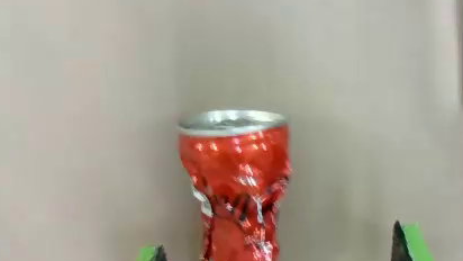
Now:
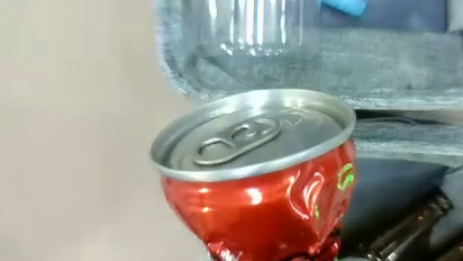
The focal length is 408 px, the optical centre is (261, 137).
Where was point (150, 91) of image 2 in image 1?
out of view
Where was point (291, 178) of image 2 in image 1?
moved
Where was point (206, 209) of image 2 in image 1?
moved
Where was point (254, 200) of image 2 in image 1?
moved
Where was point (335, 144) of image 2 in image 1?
moved
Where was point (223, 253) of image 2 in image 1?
moved
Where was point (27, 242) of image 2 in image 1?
out of view
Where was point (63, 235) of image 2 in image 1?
out of view
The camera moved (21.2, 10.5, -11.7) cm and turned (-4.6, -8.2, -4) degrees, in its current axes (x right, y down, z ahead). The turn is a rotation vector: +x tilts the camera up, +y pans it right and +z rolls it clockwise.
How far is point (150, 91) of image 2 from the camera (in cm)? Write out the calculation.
In image 1: out of view, so can't triangulate
Estimated depth ≈ 34.4 cm
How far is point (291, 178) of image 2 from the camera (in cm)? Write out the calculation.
In image 1: it moved, so can't triangulate
Estimated depth ≈ 9.4 cm
